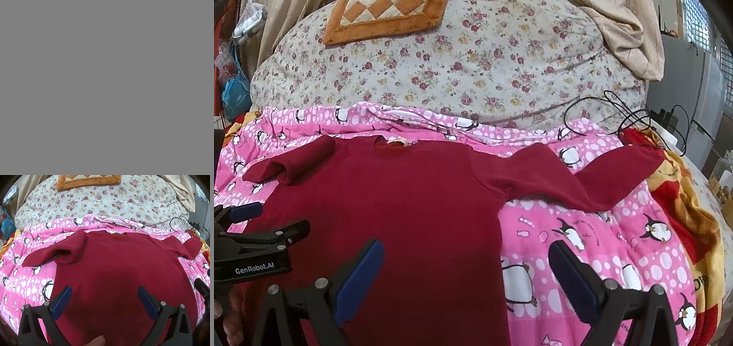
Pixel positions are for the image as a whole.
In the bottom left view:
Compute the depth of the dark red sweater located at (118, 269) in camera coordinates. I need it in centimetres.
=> about 17.8 cm
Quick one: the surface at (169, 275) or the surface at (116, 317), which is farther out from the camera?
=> the surface at (169, 275)
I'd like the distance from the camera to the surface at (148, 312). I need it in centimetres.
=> about 7.3 cm
